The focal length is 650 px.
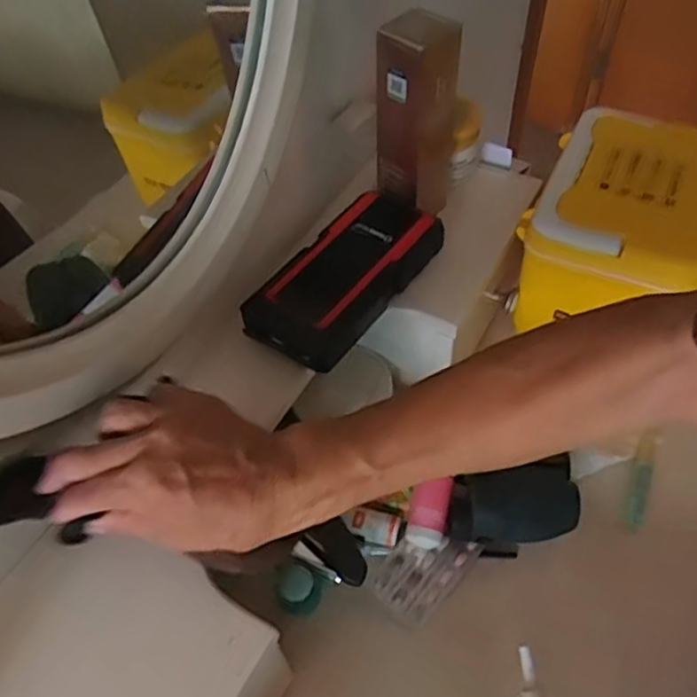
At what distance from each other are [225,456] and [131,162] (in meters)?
0.554

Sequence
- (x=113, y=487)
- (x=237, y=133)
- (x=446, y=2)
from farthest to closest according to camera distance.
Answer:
(x=446, y=2) → (x=237, y=133) → (x=113, y=487)

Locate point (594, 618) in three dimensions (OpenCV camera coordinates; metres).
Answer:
(0.199, 0.218, 0.526)

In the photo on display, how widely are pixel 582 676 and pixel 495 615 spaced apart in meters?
0.078

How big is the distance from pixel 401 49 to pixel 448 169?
0.129 metres

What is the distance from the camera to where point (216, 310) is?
495 millimetres

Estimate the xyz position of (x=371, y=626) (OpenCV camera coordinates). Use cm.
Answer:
(1.8, 21.9, 51.1)

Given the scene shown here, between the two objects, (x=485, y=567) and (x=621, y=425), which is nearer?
(x=621, y=425)

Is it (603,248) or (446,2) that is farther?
(446,2)

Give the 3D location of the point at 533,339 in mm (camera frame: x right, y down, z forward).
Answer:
(101, -5, 356)

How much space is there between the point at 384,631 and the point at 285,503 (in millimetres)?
228

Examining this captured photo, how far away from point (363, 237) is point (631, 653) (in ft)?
1.308

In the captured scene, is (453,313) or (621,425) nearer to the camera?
(621,425)

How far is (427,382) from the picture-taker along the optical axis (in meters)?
0.366

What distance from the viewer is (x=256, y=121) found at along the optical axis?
18.89 inches

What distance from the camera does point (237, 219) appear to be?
0.489m

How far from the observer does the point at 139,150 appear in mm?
756

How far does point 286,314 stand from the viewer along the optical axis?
1.671ft

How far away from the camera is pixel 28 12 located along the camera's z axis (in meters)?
1.904

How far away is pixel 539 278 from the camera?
591 millimetres

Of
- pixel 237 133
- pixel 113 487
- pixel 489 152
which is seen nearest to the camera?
pixel 113 487

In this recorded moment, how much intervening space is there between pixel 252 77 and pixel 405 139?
0.136 metres

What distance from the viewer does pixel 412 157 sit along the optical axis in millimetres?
546
